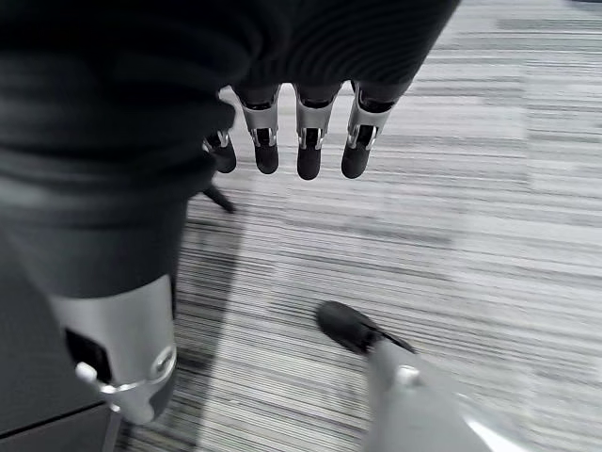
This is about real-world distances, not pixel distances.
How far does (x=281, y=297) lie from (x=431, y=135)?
0.435 meters

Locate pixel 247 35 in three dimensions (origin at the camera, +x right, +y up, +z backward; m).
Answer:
(-0.007, 0.039, -0.056)

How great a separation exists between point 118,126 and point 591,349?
64.9 centimetres

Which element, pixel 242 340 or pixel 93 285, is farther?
pixel 242 340

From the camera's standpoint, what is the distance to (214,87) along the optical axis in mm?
60

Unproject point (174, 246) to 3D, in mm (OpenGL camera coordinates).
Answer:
(-30, -2, -80)

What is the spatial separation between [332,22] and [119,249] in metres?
0.065

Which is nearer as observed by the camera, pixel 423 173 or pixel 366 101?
pixel 366 101

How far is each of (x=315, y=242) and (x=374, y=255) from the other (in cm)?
11.5

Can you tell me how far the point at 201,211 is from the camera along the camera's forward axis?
26.28 inches

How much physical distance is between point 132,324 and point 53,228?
0.105 feet

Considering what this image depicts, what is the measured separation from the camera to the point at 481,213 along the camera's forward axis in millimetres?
531

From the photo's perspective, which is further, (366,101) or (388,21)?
(366,101)

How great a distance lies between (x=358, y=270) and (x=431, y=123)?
0.332 m

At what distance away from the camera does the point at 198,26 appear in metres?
0.049

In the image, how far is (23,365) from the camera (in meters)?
0.255

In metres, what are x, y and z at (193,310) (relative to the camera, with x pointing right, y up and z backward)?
(-0.191, -0.143, -0.608)

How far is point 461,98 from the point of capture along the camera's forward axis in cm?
59.9

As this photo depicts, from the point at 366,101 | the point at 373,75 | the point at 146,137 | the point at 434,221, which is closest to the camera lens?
the point at 146,137

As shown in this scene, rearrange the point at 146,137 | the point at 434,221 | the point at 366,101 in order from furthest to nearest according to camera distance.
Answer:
the point at 434,221 → the point at 366,101 → the point at 146,137

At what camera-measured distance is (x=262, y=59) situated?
68 mm

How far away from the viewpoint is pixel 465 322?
489 millimetres

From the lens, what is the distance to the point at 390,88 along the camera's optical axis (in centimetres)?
8.5
